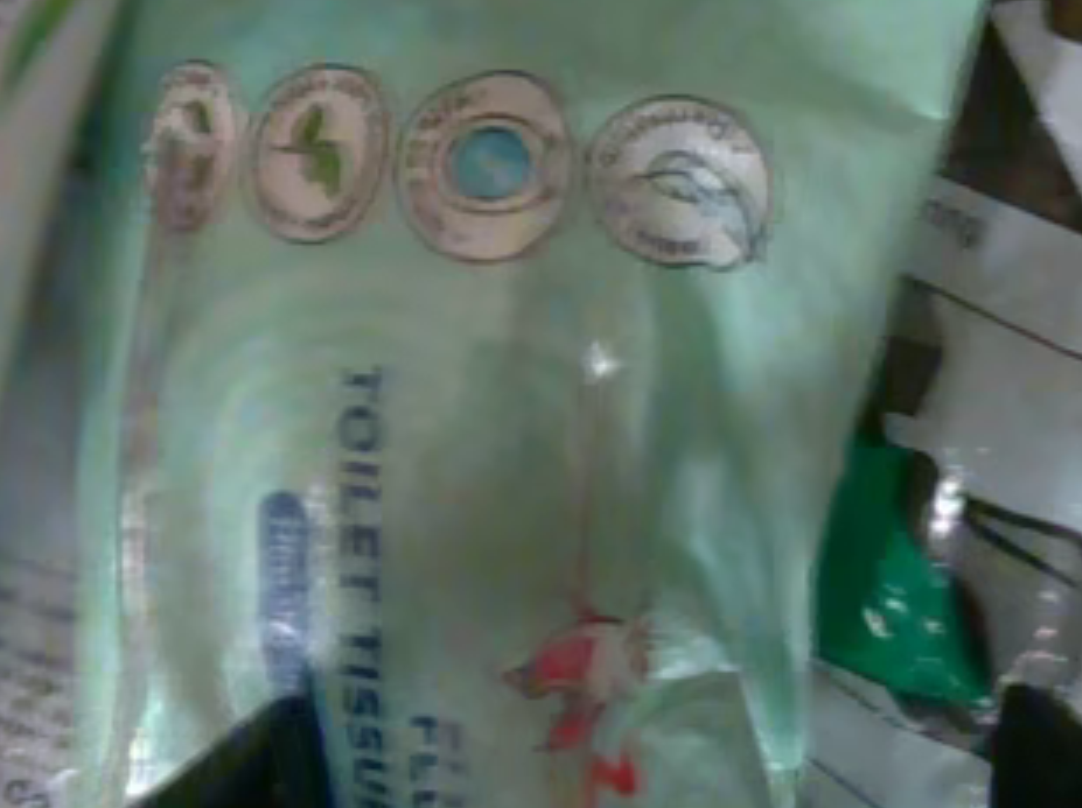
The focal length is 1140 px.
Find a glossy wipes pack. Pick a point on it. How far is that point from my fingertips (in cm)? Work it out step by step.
Where the fingertips would meet: at (653, 752), depth ≈ 9.5 cm
Glossy wipes pack: at (533, 92), depth ≈ 8.4 cm
Ahead = object depth - fingertip depth = 8.4 - 9.5 = -1.1 cm
Right of the fingertips ≈ -0.9 cm
Down from the fingertips ≈ -5.3 cm
Total distance = √(ahead² + right² + down²) = √((-1.1)² + (-0.9)² + (-5.3)²) = 5.5 cm
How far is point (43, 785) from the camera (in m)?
0.123
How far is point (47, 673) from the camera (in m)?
0.120
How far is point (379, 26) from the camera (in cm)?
8.9
